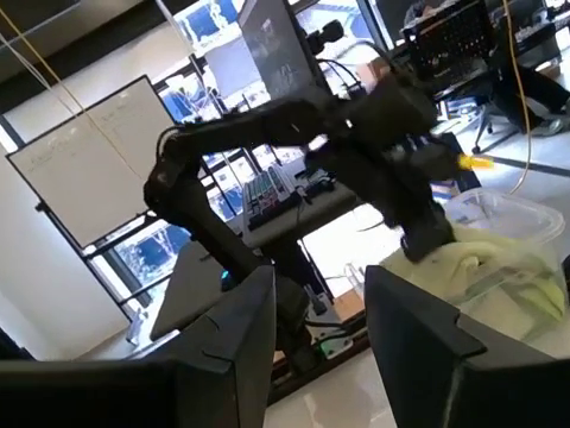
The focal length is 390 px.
Of the two, the spot at (83, 75) and the spot at (296, 117), the one nearest the camera is the spot at (296, 117).
From where the picture was taken, the spot at (164, 23) is about 10.6 feet away.
The distance between the lens and the spot at (132, 132) is 10.1 feet.
The distance from the camera to the spot at (54, 55) is 10.3 feet.
The camera sees the spot at (130, 172) at a depth of 10.3 feet.
The camera is separated from the spot at (215, 106) by 11.2 feet.
